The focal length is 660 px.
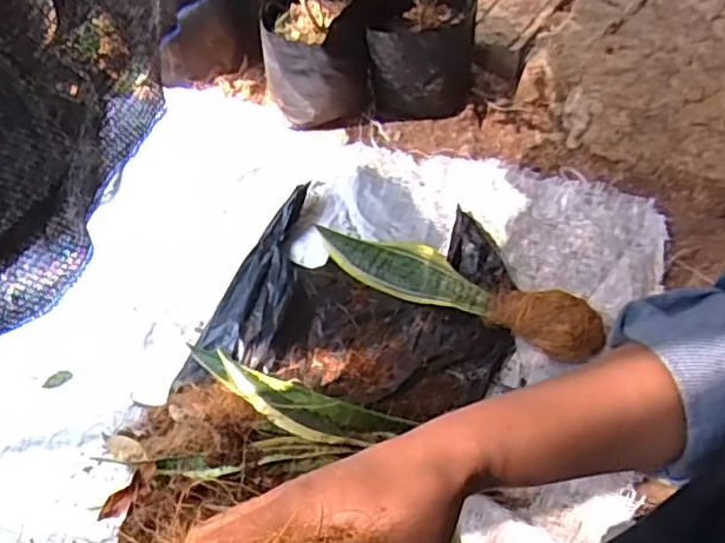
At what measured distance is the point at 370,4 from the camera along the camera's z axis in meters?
1.013

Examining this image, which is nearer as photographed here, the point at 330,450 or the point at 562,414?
the point at 562,414

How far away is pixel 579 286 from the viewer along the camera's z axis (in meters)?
0.861

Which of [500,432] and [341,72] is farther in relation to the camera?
[341,72]

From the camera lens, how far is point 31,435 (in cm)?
70.6

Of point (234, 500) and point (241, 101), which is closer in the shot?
point (234, 500)

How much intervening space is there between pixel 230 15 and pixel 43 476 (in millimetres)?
720

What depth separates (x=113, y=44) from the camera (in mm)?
606

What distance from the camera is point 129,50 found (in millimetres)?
632

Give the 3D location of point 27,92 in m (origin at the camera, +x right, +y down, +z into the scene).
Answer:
(-0.247, -0.130, 0.483)

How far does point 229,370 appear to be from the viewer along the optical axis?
0.738 meters

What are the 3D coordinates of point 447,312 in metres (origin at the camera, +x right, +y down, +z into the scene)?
(0.102, 0.053, 0.826)

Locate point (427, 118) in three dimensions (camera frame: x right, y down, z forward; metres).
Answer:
(0.097, -0.234, 1.074)

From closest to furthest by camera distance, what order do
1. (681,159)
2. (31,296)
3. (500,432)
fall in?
(500,432) → (31,296) → (681,159)

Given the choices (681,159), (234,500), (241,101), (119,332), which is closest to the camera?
(234,500)

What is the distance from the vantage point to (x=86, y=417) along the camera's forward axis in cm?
71.9

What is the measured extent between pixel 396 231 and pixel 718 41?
0.585 metres

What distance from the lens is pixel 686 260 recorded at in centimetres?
88.6

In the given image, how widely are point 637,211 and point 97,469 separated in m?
0.759

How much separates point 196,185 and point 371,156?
0.262m

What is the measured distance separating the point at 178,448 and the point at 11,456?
0.197 metres

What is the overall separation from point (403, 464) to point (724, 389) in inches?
7.12

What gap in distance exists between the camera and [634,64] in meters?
1.061
